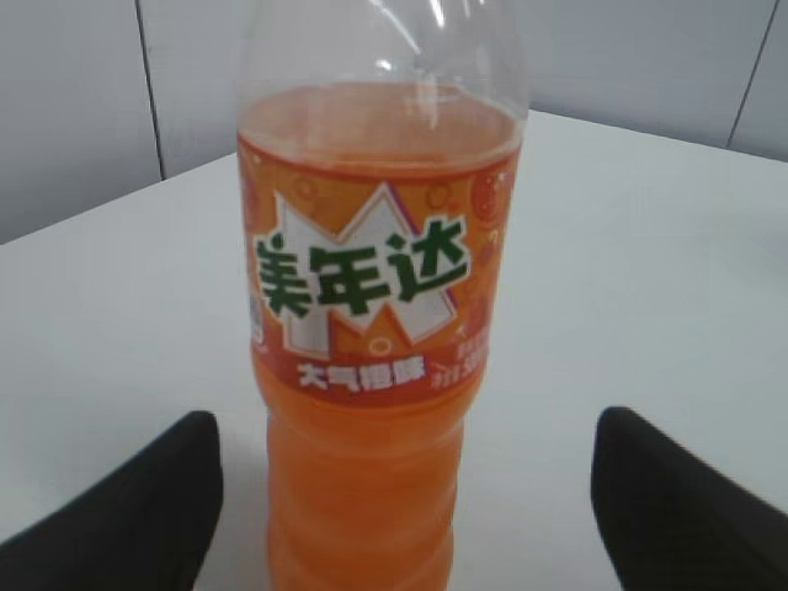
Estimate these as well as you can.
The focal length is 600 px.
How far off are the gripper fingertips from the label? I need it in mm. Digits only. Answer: 37
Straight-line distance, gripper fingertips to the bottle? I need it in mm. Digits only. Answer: 36
